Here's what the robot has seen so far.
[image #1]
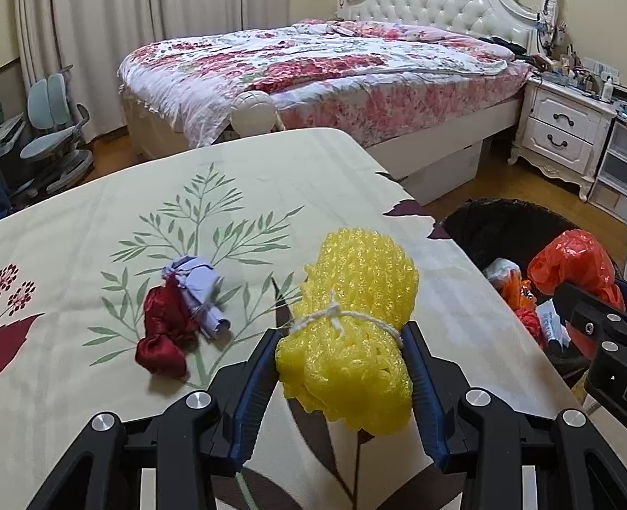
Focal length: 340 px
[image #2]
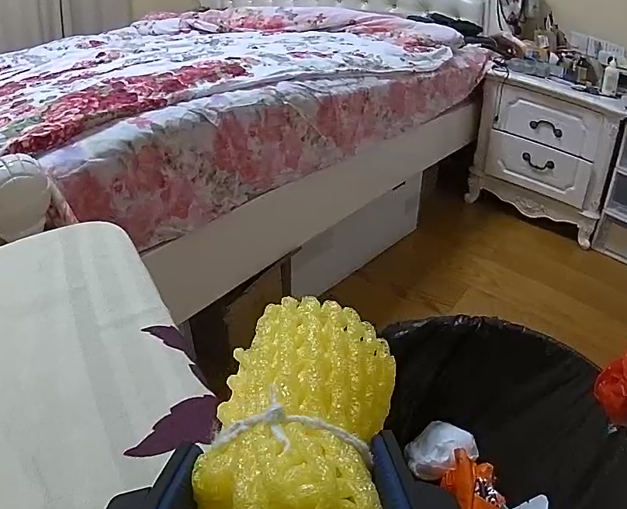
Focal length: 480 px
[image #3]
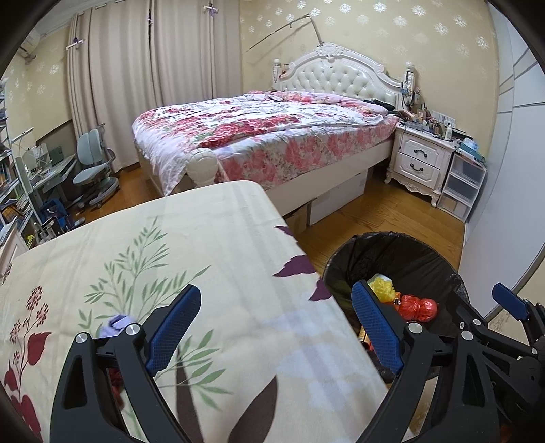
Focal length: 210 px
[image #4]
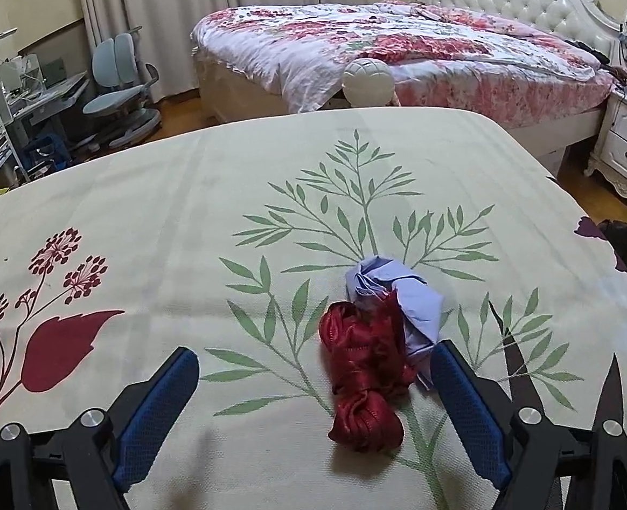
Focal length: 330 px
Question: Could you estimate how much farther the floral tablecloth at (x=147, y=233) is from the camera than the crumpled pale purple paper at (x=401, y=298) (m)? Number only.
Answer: 0.076

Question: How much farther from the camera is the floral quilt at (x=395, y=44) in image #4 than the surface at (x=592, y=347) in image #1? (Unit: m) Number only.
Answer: 0.470

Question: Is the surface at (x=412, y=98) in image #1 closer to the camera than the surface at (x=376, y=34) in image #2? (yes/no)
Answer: Yes

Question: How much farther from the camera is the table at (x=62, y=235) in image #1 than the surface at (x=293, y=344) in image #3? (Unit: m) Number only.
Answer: 0.136

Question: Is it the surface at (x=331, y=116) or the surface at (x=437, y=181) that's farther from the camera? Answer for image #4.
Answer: surface at (x=331, y=116)

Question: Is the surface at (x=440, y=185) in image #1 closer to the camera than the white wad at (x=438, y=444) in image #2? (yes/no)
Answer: No

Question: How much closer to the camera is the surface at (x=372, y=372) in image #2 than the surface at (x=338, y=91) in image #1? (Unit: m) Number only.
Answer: 0.626

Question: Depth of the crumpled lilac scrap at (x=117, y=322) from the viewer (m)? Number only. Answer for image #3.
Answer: 0.143

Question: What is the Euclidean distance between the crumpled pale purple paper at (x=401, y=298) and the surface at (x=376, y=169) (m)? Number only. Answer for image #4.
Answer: 0.139

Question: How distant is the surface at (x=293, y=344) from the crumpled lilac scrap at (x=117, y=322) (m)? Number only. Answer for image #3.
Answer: 0.167

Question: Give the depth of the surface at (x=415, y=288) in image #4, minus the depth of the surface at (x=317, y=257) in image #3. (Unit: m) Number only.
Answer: -0.930

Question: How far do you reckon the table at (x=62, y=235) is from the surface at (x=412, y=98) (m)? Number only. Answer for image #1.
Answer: 0.961

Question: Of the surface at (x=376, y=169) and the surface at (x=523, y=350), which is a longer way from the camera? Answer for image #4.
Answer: surface at (x=376, y=169)

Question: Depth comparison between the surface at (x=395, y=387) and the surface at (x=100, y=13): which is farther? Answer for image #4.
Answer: surface at (x=100, y=13)

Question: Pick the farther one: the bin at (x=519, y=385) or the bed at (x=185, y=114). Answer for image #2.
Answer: bed

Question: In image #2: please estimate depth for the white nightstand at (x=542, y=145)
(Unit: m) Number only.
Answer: 1.576

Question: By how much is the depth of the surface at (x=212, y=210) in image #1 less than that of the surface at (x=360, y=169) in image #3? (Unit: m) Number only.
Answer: 0.975

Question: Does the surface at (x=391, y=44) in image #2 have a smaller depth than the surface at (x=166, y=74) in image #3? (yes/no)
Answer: Yes

